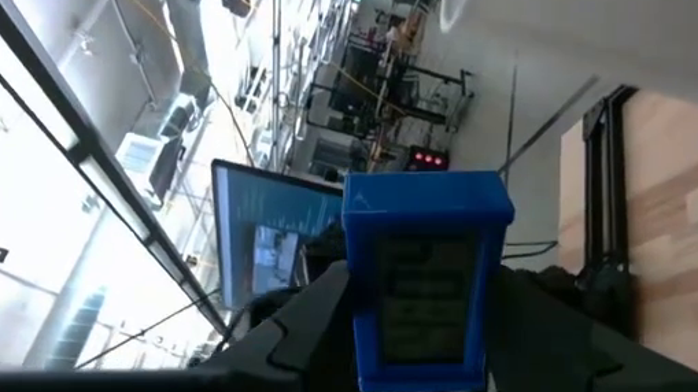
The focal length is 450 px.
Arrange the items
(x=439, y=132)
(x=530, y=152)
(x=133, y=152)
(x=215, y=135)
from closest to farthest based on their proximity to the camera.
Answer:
(x=530, y=152) → (x=133, y=152) → (x=215, y=135) → (x=439, y=132)

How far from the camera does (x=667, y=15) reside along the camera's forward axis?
16.9 cm

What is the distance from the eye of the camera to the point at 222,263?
1.226 m

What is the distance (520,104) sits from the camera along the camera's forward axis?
3558mm

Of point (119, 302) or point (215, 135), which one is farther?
point (215, 135)

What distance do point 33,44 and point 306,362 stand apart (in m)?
1.857

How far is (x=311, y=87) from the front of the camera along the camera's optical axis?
5116 mm

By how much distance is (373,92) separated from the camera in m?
5.303

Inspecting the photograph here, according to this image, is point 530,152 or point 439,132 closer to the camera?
point 530,152

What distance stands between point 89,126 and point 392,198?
2178 millimetres

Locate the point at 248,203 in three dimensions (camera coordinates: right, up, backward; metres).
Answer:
(-0.220, -0.017, -1.003)

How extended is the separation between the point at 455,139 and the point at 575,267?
4.600 m

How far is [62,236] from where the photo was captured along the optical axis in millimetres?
3317

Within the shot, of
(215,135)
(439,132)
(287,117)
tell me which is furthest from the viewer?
(439,132)

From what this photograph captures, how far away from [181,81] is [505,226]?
15.251 ft

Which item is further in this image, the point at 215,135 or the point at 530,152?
the point at 215,135

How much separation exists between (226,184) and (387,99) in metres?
4.556

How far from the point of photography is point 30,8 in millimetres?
2628

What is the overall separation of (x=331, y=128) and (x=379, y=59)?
3.331 ft

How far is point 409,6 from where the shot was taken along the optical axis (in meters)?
5.415

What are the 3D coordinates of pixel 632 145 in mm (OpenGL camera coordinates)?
(454, 80, -688)

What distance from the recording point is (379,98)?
17.470 ft

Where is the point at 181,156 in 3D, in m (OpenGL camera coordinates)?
(-1.473, 0.343, -4.048)
